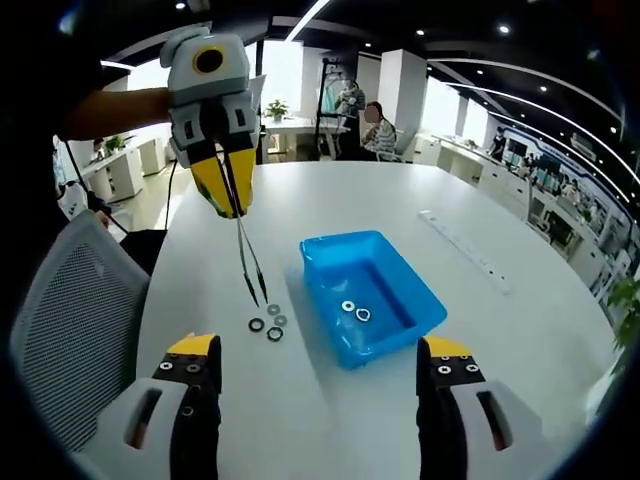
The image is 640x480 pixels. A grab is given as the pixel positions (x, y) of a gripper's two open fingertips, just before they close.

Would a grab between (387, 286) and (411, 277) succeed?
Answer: Yes

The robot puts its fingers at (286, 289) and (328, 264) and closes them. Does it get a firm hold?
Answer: No

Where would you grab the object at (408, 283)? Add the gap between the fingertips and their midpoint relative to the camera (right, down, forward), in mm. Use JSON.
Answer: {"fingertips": [[308, 306], [333, 299]], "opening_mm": 31, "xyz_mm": [0, 66, 232]}

